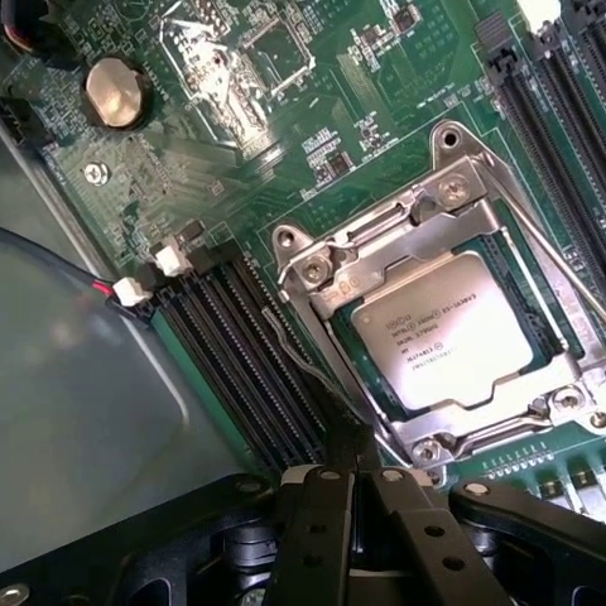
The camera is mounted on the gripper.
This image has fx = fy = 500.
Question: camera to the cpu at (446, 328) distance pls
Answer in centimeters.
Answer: Approximately 14.7 cm.

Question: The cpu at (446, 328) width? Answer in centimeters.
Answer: About 4.3 cm, judging by the image.

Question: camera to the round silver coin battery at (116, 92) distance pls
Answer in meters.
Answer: Somewhere near 0.154 m.

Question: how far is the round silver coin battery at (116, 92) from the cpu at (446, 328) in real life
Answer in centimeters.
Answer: Roughly 12.5 cm.

